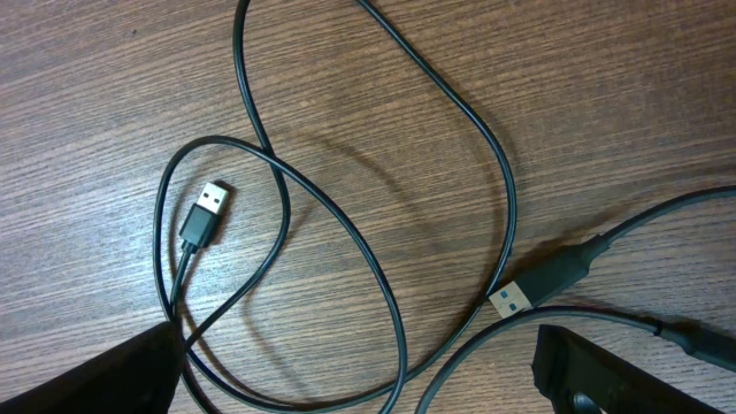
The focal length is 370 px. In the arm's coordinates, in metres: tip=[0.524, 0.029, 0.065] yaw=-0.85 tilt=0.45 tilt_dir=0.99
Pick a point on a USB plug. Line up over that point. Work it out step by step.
USB plug: pixel (208, 204)
Going straight down, the gripper lands at: (382, 293)
Gap right in the picture ~ -0.086 m
Gap up in the picture ~ 0.036 m
Picture right, in the arm's axes = (cos(yaw), sin(yaw)) = (cos(-0.85), sin(-0.85)) = (0.660, -0.751)
Picture up, in the arm's axes = (-sin(yaw), cos(yaw)) = (0.751, 0.660)
Move = gap right * picture right + gap up * picture up = -0.086 * (0.660, -0.751) + 0.036 * (0.751, 0.660) = (-0.030, 0.088) m
New position = tip + move = (0.524, 0.029) + (-0.030, 0.088) = (0.494, 0.117) m
Distance to move = sqrt((-0.030)**2 + 0.088**2) = 0.093 m
Lined up to begin with (within 0.02 m)? 0.093 >= 0.02, so no
